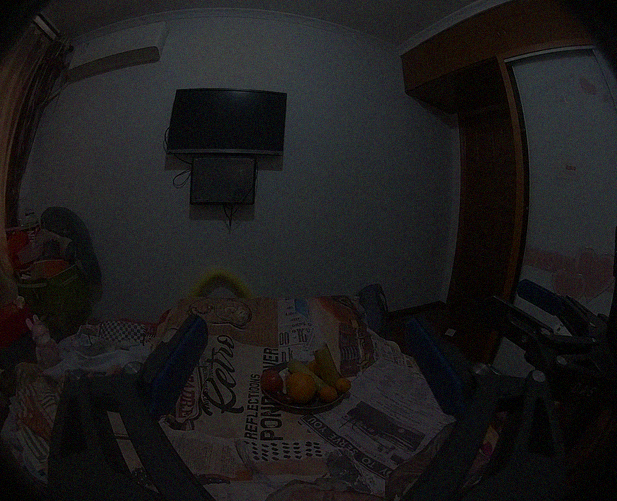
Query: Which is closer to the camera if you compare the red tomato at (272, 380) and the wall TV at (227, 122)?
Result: Looking at the red tomato at (272, 380) and the wall TV at (227, 122), the camera sits closer to the red tomato.
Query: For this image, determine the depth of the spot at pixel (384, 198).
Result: In camera coordinates, the spot at pixel (384, 198) has a depth of 1.8 m.
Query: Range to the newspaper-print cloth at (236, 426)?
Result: The picture puts the newspaper-print cloth at (236, 426) at a depth of 0.3 m.
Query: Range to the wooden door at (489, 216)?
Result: The camera is separated from the wooden door at (489, 216) by 1.7 m.
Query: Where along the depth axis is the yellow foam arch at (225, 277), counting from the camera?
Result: The depth at the yellow foam arch at (225, 277) is 1.5 m.
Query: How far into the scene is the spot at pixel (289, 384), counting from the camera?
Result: Measured from the camera, the spot at pixel (289, 384) is 0.4 m away.
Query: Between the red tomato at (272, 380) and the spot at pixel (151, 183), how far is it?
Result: Straight-line distance, the spot at pixel (151, 183) to the red tomato at (272, 380): 1.4 m.
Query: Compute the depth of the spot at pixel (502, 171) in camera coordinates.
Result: The camera is separated from the spot at pixel (502, 171) by 1.5 m.
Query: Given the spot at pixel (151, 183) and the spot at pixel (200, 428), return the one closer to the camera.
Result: Comparing the spot at pixel (151, 183) with the spot at pixel (200, 428), the nearer to the camera is the spot at pixel (200, 428).
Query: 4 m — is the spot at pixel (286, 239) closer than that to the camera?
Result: yes
